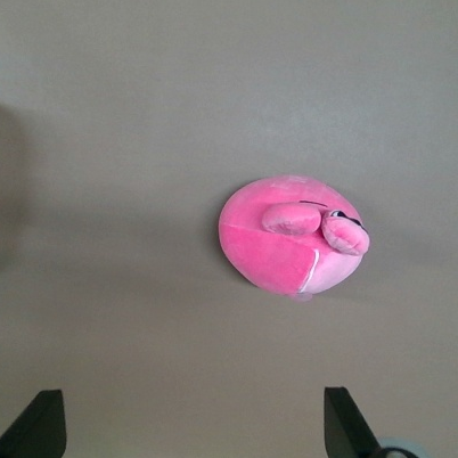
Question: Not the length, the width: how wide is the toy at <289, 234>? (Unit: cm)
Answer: approximately 16.8 cm

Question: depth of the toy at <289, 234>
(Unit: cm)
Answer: approximately 47.8 cm

